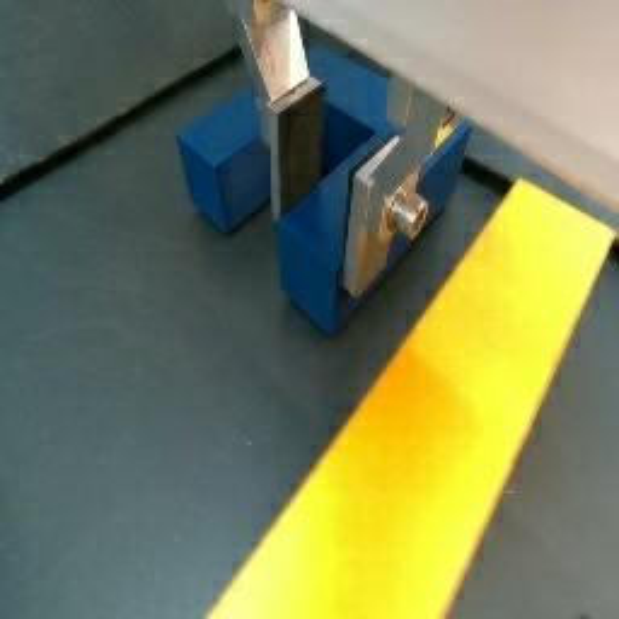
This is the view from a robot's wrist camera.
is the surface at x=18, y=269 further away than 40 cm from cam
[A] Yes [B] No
[B]
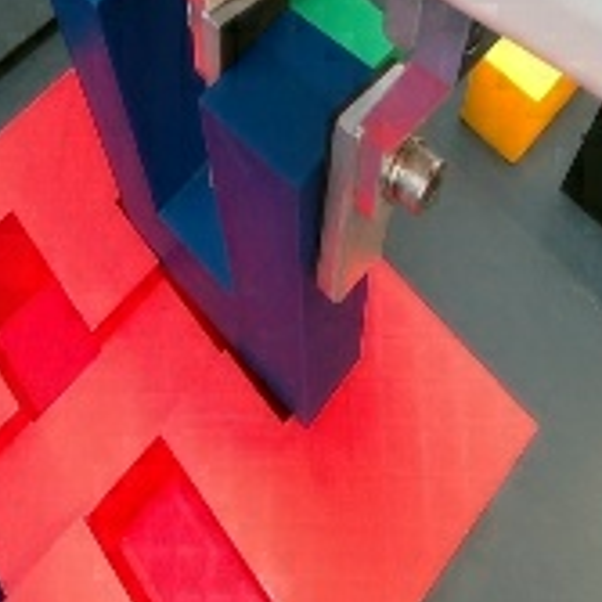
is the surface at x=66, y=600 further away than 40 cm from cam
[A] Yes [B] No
[B]
